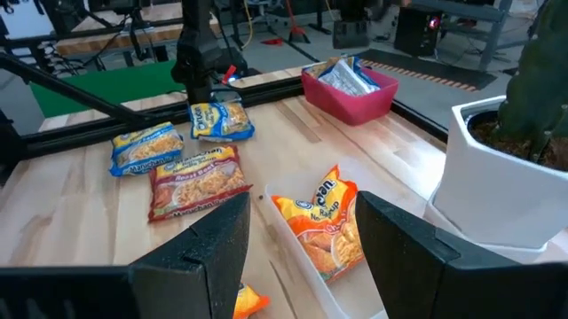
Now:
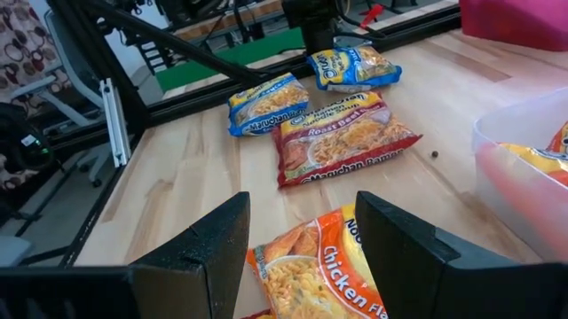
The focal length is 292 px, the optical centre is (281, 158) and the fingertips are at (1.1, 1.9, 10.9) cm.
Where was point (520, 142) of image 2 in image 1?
[297, 194]
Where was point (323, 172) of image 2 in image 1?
[182, 210]
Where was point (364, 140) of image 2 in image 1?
[213, 187]
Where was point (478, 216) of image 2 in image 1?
[272, 239]
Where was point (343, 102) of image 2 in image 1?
[205, 154]
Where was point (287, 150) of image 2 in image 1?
[158, 191]
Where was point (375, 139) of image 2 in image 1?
[221, 186]
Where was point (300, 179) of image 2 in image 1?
[165, 215]
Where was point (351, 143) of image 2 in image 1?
[204, 189]
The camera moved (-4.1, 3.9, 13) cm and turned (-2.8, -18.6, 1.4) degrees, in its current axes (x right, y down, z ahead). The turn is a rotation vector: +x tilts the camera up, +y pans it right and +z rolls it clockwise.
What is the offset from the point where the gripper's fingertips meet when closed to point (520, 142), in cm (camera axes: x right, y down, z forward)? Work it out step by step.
Same point in image 1: (297, 194)
Lens distortion: small
Without the rotation = (297, 194) rotated by (2.8, 18.6, -1.4) degrees = (398, 180)
Disparity in x = 398 - 520 = -122 px
Pixels from centre = 398 - 281 = 117 px
Depth = (focal length × move right - pixels from centre × move ahead) / disparity = (292 × (-4.1) - 117 × 13) / (-122) = (-1197.2 - 1521) / (-122) = -2718.2 / (-122) = 22.3 cm
Right of the camera ≈ 18.5 cm
Down from the camera ≈ -1.3 cm
Offset = (right, down, depth) - fingertips = (18.5, -1.3, 22.3) - (1.1, 1.9, 10.9) = (17.4, -3.2, 11.4) cm
Between the fingers? no
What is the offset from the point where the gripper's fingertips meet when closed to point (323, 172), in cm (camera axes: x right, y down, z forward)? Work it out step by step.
Same point in image 1: (182, 210)
Lens distortion: small
Without the rotation = (182, 210) rotated by (2.8, 18.6, -1.4) degrees = (282, 194)
Disparity in x = 282 - 323 = -41 px
Pixels from centre = 282 - 281 = 1 px
Depth = (focal length × move right - pixels from centre × move ahead) / disparity = (292 × (-4.1) - 1 × 13) / (-41) = (-1197.2 - 13) / (-41) = -1210.2 / (-41) = 29.5 cm
Right of the camera = (x - centre x) × depth / focal length = (323 - 281) × 29.5 / 292 = 4.2 cm
Down from the camera = (y - centre y) × depth / focal length = (172 - 158) × 29.5 / 292 = 1.4 cm
Offset = (right, down, depth) - fingertips = (4.2, 1.4, 29.5) - (1.1, 1.9, 10.9) = (3.1, -0.5, 18.6) cm
Between the fingers? no
